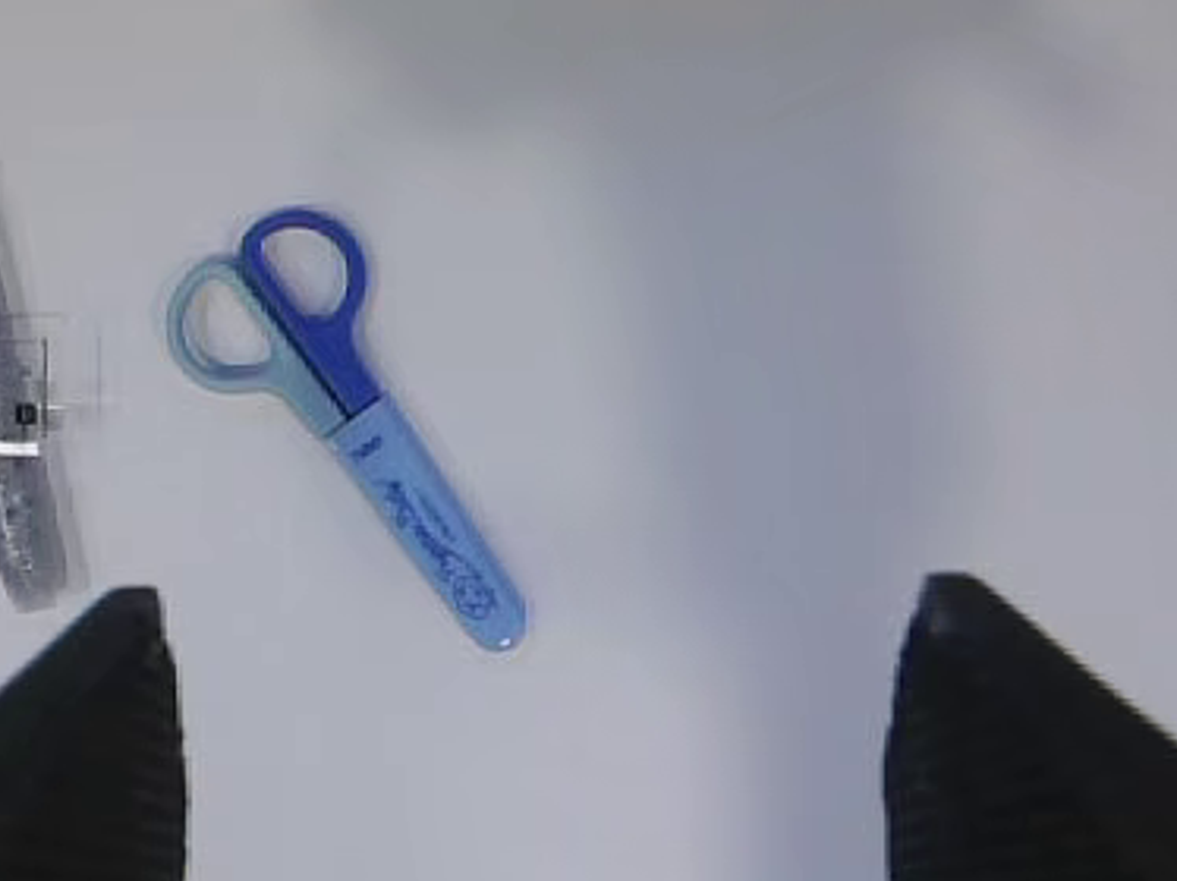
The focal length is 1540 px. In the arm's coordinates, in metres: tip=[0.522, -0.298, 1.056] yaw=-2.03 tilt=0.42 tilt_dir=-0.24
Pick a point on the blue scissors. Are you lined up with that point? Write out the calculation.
Blue scissors: pixel (357, 420)
Spot straight below the gripper: (606, 383)
Gap right in the picture ≈ -0.061 m
Gap up in the picture ≈ -0.009 m
Picture right, in the arm's axes = (cos(yaw), sin(yaw)) = (cos(-2.03), sin(-2.03)) = (-0.443, -0.896)
Picture up, in the arm's axes = (-sin(yaw), cos(yaw)) = (0.896, -0.443)
Move = gap right × picture right + gap up × picture up = -0.061 × (-0.443, -0.896) + (-0.009) × (0.896, -0.443) = (0.019, 0.059) m
New position = tip + move = (0.522, -0.298) + (0.019, 0.059) = (0.541, -0.239) m
Length of the move = √(0.019² + 0.059²) = 0.062 m
Lined up (within 0.02 m)? 0.062 ≥ 0.02, so no
